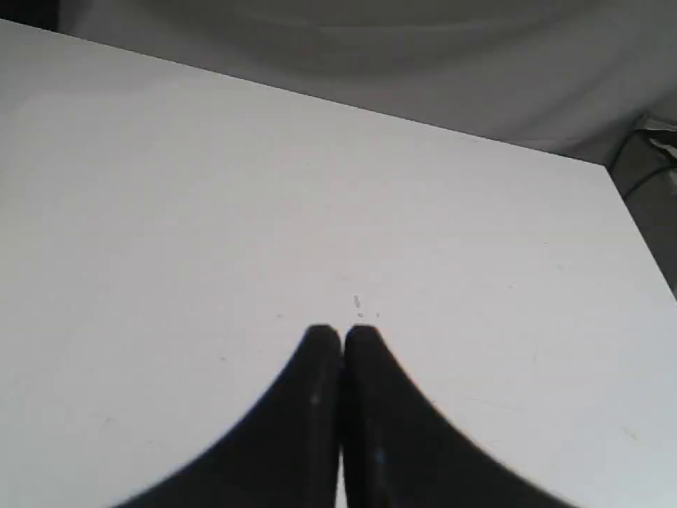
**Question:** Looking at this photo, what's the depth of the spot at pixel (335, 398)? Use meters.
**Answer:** Looks like 0.092 m.

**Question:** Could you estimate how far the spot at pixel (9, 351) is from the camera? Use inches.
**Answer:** Looks like 13.3 in.

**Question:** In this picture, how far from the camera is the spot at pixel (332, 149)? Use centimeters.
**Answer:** 59.9 cm.

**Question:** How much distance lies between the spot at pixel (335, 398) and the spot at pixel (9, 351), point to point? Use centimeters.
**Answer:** About 29.9 cm.

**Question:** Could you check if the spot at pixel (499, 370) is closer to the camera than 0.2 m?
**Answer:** No

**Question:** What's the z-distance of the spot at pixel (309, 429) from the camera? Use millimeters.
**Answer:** Close to 79 mm.

